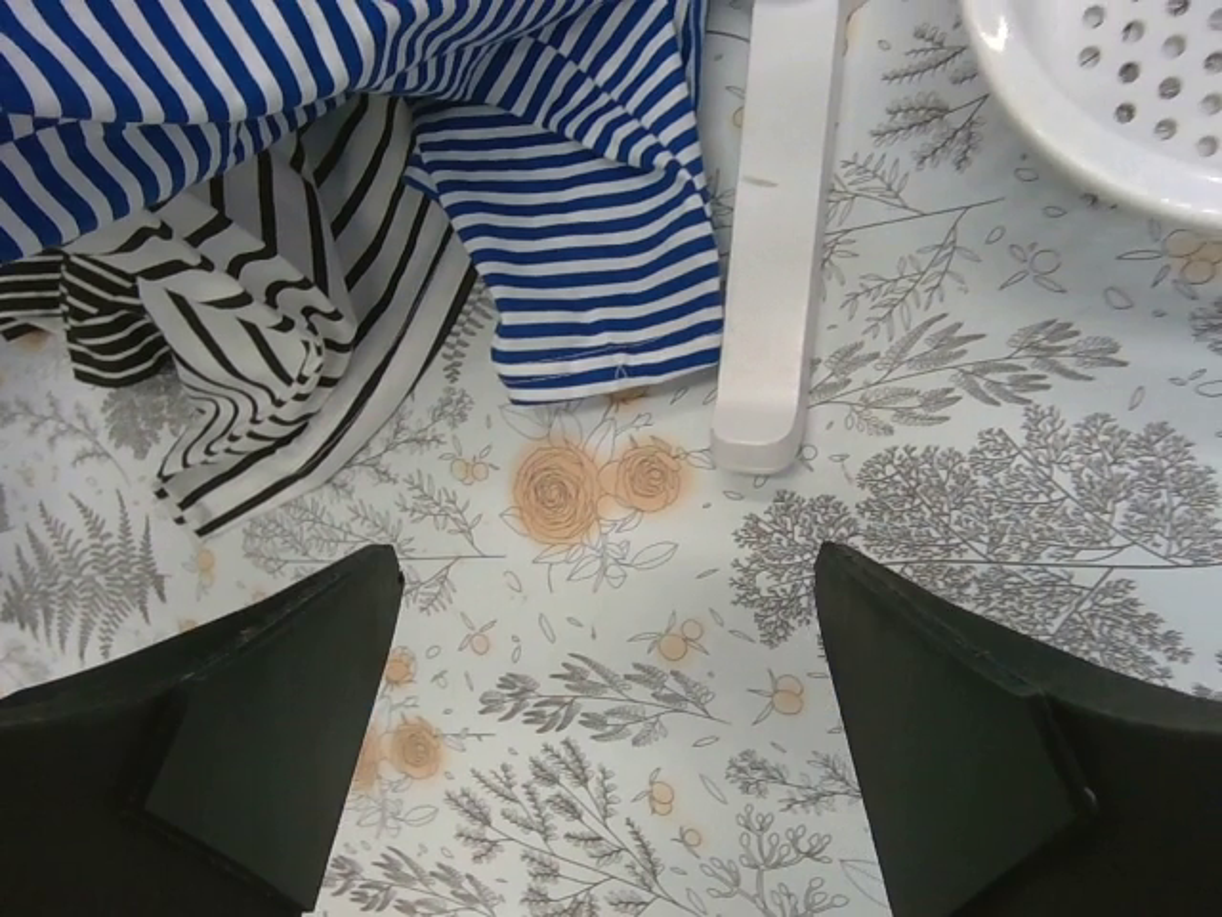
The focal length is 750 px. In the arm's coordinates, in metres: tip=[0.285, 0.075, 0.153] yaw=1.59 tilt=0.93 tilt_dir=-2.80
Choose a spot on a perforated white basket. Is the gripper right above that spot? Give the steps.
Perforated white basket: at (1110, 81)
Where the gripper would land: (759, 514)
Error right in the image ≈ 0.111 m
Error up in the image ≈ 0.136 m
Image right, in the arm's axes = (cos(yaw), sin(yaw)) = (cos(1.59), sin(1.59)) = (-0.019, 1.000)
Image up, in the arm's axes = (-sin(yaw), cos(yaw)) = (-1.000, -0.019)
Move = error right × image right + error up × image up = 0.111 × (-0.019, 1.000) + 0.136 × (-1.000, -0.019) = (-0.138, 0.108) m
New position = tip + move = (0.285, 0.075) + (-0.138, 0.108) = (0.147, 0.183) m
Length of the move = √((-0.138)² + 0.108²) = 0.175 m
Lined up (within 0.02 m)? 0.175 ≥ 0.02, so no
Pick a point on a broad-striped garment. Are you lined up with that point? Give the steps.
Broad-striped garment: at (554, 144)
Where the gripper would land: (759, 514)
Error right in the image ≈ -0.071 m
Error up in the image ≈ 0.139 m
Image right, in the arm's axes = (cos(yaw), sin(yaw)) = (cos(1.59), sin(1.59)) = (-0.019, 1.000)
Image up, in the arm's axes = (-sin(yaw), cos(yaw)) = (-1.000, -0.019)
Move = error right × image right + error up × image up = -0.071 × (-0.019, 1.000) + 0.139 × (-1.000, -0.019) = (-0.138, -0.074) m
New position = tip + move = (0.285, 0.075) + (-0.138, -0.074) = (0.147, 0.001) m
Length of the move = √((-0.138)² + (-0.074)²) = 0.157 m
Lined up (within 0.02 m)? 0.157 ≥ 0.02, so no
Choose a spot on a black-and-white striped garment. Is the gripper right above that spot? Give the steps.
Black-and-white striped garment: at (298, 281)
Where the gripper would land: (759, 514)
Error right in the image ≈ -0.157 m
Error up in the image ≈ 0.087 m
Image right, in the arm's axes = (cos(yaw), sin(yaw)) = (cos(1.59), sin(1.59)) = (-0.019, 1.000)
Image up, in the arm's axes = (-sin(yaw), cos(yaw)) = (-1.000, -0.019)
Move = error right × image right + error up × image up = -0.157 × (-0.019, 1.000) + 0.087 × (-1.000, -0.019) = (-0.084, -0.159) m
New position = tip + move = (0.285, 0.075) + (-0.084, -0.159) = (0.201, -0.084) m
Length of the move = √((-0.084)² + (-0.159)²) = 0.180 m
Lined up (within 0.02 m)? 0.180 ≥ 0.02, so no
